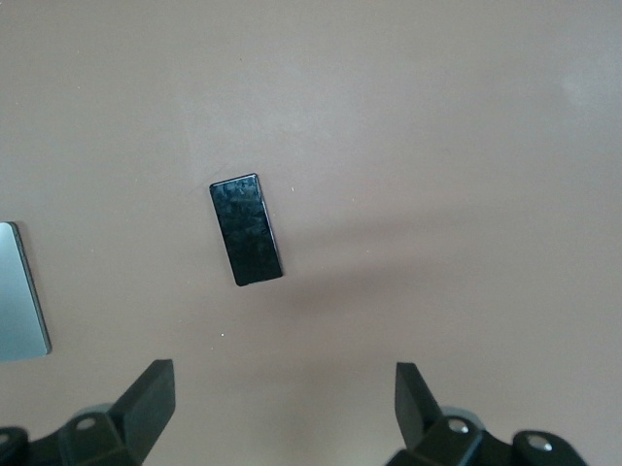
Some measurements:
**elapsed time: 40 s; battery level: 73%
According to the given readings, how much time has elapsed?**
40 seconds

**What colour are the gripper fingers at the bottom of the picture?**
Black

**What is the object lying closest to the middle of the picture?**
It is a dark, flat rectangular object that looks like a smartphone.

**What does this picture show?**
A dark phone-like rectangle lies on a plain beige surface, with part of a flat silvery device at the left edge and two black gripper fingers at the bottom.

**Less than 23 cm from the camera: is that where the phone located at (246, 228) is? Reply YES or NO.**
NO

